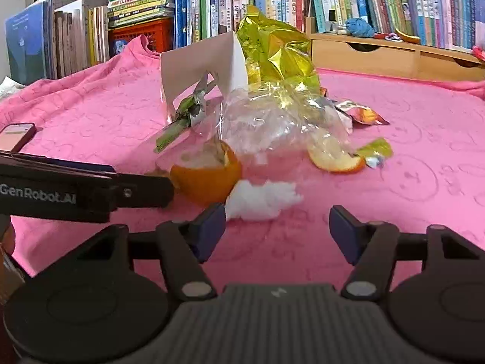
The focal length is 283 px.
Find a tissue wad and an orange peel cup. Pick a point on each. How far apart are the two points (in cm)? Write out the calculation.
Tissue wad: pixel (260, 198), depth: about 19.7 cm
Orange peel cup: pixel (207, 175), depth: about 20.6 cm
Offset across the image: about 4.3 cm
Depth offset = 20.6 - 19.7 = 0.9 cm
Straight-line distance = sqrt(offset across the image^2 + depth offset^2) = sqrt(4.3^2 + 0.9^2) = 4.4 cm
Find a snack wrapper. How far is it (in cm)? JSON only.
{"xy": [363, 114], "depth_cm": 32.3}
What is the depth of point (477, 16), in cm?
47.4
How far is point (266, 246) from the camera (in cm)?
18.0
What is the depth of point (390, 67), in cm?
56.4
